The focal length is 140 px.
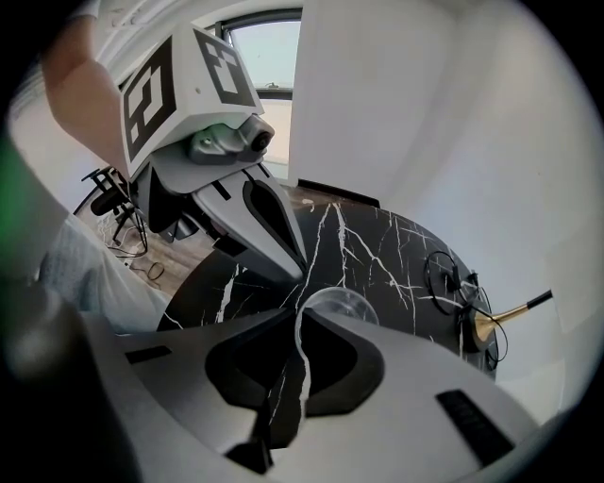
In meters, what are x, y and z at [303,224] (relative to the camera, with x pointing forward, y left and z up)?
(0.311, -0.001, 0.034)

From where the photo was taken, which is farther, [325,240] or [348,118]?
[348,118]

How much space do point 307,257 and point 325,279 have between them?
2.11 inches

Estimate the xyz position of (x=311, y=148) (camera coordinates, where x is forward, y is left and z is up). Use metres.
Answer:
(1.214, -0.085, 0.870)

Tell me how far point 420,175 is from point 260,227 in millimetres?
1199

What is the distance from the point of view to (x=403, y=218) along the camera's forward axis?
14.40 inches

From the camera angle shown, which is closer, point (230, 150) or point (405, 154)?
point (230, 150)

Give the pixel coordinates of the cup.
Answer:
[344, 305]

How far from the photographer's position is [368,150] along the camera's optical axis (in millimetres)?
1087

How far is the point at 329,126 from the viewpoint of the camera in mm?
1017

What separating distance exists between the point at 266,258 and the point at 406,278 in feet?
0.963

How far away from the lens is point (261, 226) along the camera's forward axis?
0.329 ft

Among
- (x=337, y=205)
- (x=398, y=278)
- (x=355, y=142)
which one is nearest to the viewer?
(x=398, y=278)

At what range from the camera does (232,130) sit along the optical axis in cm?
7.9

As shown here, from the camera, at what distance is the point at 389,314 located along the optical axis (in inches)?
8.31

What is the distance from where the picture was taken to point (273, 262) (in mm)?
101

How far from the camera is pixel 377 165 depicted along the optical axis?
45.90 inches

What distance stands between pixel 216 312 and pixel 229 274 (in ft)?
0.217
